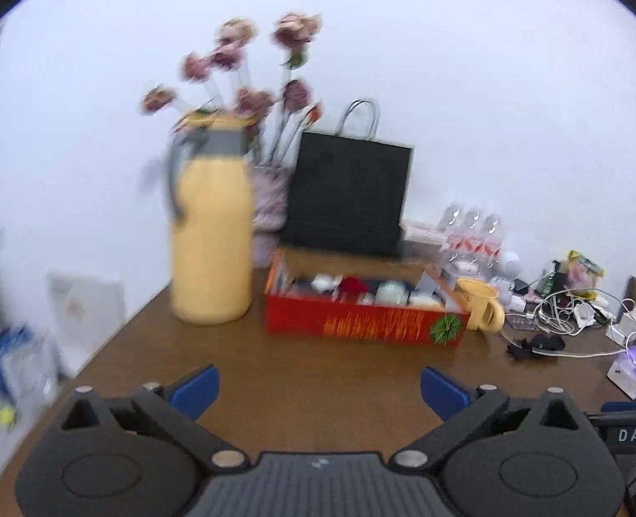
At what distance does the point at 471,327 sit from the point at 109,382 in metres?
0.609

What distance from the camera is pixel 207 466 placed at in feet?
0.170

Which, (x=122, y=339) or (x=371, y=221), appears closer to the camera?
(x=122, y=339)

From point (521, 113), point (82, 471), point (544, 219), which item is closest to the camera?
point (82, 471)

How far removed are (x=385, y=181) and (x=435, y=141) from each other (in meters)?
0.210

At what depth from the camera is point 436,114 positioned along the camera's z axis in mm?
685

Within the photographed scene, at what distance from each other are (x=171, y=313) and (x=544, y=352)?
2.195 ft

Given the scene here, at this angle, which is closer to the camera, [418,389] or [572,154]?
[418,389]

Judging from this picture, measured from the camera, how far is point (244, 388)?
0.331 m

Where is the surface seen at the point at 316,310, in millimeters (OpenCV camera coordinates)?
(-2, 73, 434)

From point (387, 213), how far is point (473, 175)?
29.1 centimetres

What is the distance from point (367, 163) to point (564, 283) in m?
0.711

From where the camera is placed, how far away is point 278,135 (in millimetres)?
597

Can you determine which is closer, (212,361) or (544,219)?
(212,361)

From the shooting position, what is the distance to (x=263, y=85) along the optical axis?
0.678m

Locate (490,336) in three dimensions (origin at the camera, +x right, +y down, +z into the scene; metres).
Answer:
(0.336, 0.143, 0.523)

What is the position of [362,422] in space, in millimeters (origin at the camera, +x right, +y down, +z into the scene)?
(48, 175, 301)

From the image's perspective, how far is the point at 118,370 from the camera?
312 millimetres

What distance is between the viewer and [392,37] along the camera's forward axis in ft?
2.048

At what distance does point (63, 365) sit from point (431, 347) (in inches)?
58.00

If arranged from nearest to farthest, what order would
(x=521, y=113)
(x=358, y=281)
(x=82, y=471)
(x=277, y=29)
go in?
1. (x=82, y=471)
2. (x=277, y=29)
3. (x=358, y=281)
4. (x=521, y=113)

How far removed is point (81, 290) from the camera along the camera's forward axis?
0.877 meters

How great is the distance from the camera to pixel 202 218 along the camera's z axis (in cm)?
41.3
